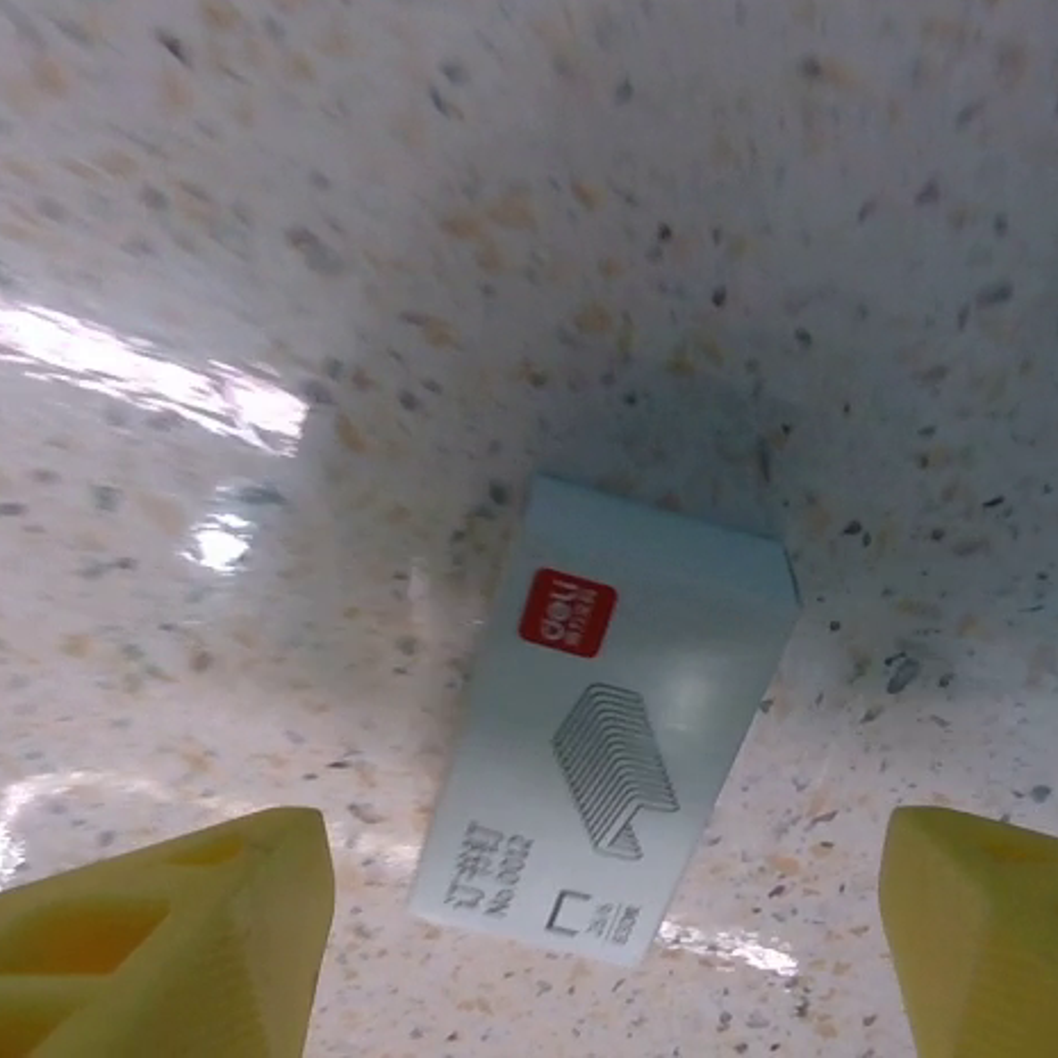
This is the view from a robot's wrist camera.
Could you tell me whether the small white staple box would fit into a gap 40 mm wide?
yes
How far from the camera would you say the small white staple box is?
98 mm
